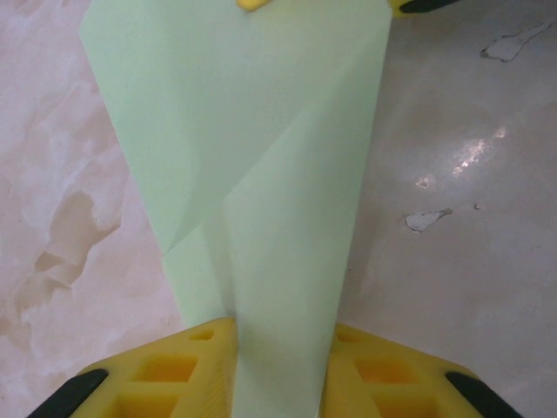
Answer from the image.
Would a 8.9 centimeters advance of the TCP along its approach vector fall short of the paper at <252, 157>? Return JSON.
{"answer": false}
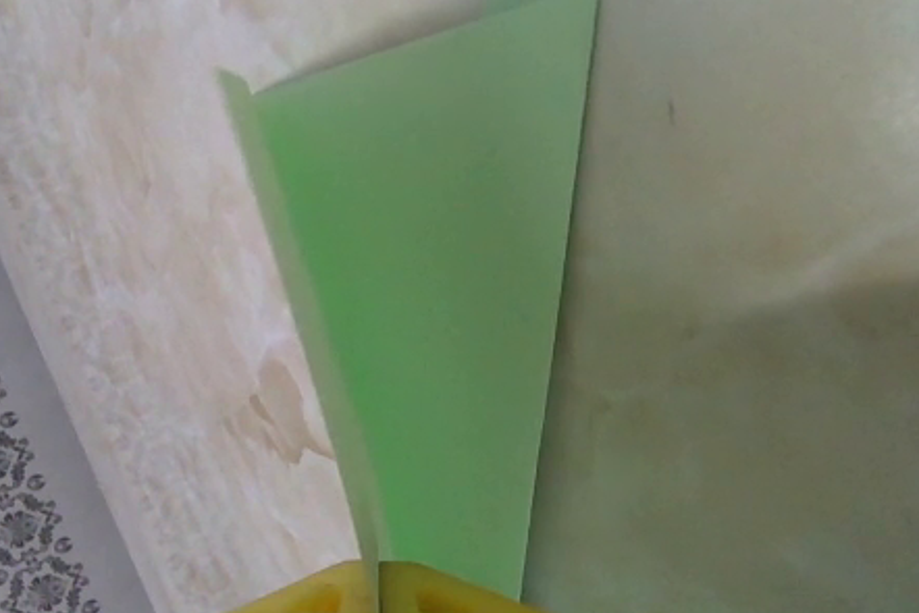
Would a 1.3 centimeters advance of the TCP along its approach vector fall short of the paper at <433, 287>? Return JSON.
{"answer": true}
